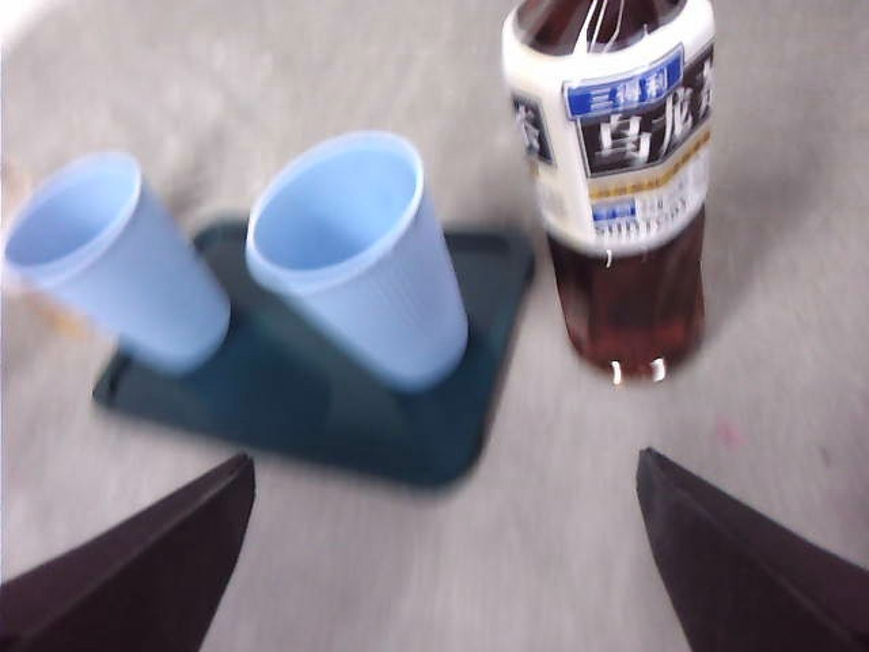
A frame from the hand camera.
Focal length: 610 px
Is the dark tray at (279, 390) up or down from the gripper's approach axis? down
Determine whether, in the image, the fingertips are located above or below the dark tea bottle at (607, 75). below
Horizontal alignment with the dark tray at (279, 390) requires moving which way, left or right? left
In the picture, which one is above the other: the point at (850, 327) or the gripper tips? the point at (850, 327)
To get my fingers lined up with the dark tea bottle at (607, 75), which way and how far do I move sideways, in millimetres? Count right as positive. 44
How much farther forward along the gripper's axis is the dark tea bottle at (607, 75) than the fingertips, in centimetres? 8.1
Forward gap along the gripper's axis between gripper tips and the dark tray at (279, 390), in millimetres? 217
